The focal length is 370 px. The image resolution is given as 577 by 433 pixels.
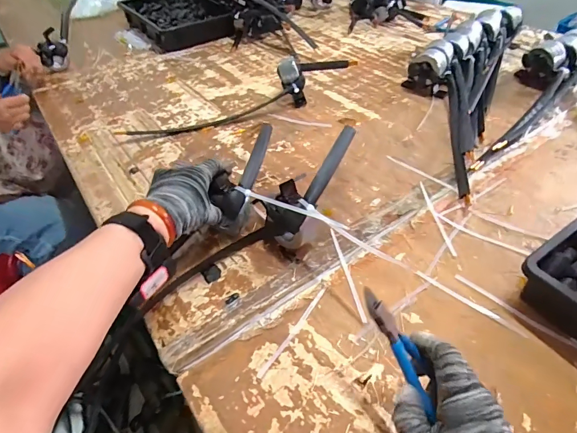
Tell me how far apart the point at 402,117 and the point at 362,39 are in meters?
0.42

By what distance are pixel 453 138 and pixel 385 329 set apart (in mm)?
465

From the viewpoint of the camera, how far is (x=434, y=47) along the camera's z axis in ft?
2.48

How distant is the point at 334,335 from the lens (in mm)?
419

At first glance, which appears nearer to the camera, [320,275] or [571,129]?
[320,275]

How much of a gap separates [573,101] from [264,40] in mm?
754

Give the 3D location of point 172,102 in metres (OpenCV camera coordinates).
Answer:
(-0.257, -0.252, 0.812)

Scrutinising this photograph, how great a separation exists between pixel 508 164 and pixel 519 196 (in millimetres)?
76

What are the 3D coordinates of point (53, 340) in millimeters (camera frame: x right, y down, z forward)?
(-166, 88, 260)

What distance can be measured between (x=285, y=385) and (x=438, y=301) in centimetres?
20.7

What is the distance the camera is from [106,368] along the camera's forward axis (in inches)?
34.52

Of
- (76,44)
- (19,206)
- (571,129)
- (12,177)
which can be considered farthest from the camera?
(76,44)

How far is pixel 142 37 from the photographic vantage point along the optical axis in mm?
1079

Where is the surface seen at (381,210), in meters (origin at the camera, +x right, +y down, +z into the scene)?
(0.139, -0.009, 0.545)

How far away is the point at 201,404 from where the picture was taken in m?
0.37

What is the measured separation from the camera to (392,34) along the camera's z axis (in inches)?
40.78

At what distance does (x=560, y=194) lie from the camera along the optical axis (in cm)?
55.5

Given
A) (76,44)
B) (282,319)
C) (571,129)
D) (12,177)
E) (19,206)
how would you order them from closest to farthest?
(282,319) → (571,129) → (19,206) → (12,177) → (76,44)

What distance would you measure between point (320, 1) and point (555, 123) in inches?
33.74

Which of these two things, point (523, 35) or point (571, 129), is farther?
point (523, 35)

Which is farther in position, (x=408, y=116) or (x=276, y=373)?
(x=408, y=116)

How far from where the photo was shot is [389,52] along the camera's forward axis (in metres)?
0.95

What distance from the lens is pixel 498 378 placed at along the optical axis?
14.92 inches
